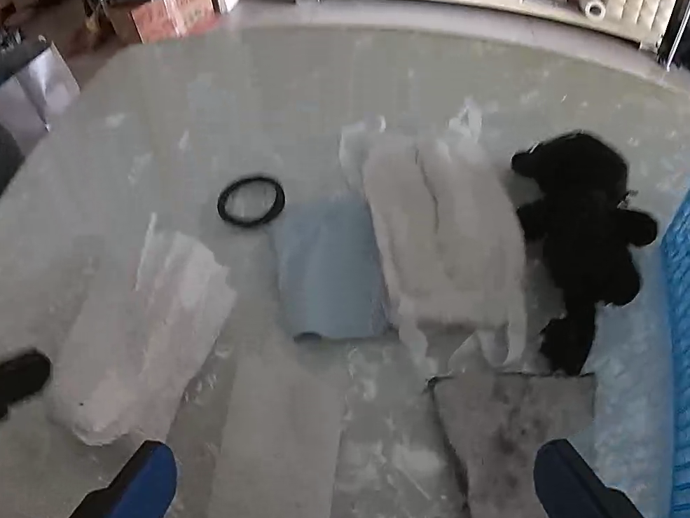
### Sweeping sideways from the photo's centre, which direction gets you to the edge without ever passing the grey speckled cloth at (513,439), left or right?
Left

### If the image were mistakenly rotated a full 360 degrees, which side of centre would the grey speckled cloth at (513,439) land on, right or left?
Right

